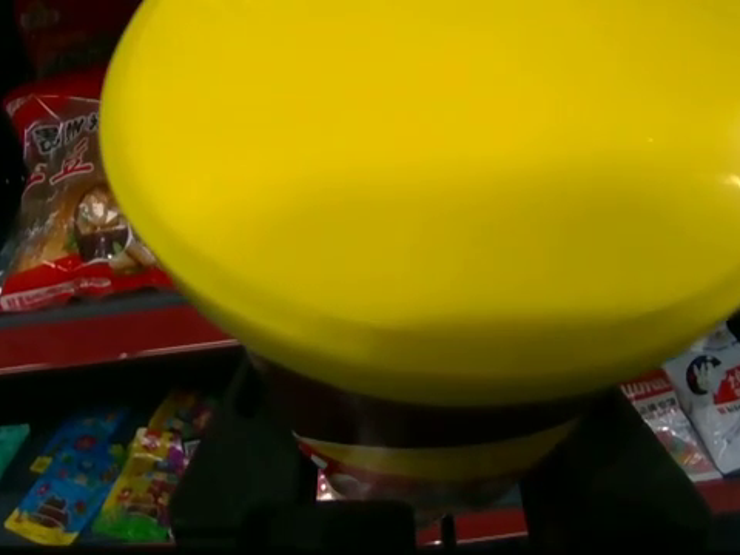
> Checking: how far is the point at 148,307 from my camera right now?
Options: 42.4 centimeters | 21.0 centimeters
42.4 centimeters
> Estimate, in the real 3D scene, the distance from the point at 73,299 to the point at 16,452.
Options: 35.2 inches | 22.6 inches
22.6 inches
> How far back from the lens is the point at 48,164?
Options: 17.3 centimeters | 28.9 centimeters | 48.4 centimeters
48.4 centimeters
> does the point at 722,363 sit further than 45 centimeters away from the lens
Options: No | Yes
Yes
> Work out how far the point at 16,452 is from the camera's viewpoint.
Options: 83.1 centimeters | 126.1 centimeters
83.1 centimeters
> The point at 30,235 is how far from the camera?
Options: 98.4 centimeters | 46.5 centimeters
46.5 centimeters
